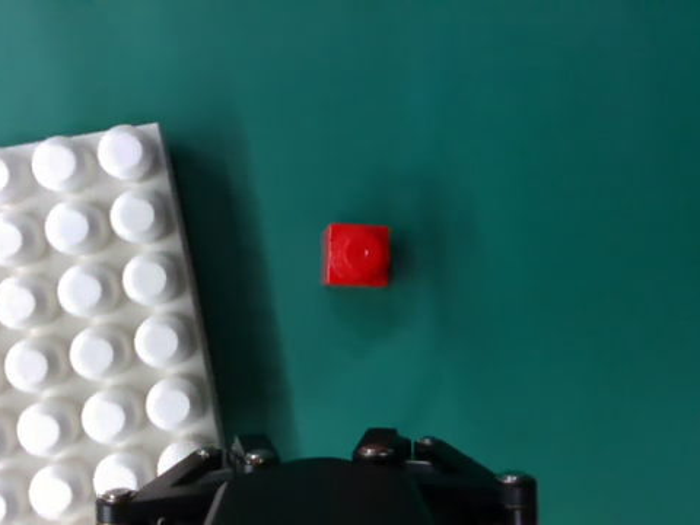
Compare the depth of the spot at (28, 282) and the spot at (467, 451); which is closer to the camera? the spot at (28, 282)
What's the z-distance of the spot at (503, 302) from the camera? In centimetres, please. 38.7 cm
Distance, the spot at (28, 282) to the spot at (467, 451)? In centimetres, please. 25.4 cm
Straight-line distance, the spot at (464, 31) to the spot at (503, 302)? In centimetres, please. 15.6 cm
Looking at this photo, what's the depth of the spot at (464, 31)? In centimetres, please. 37.6 cm
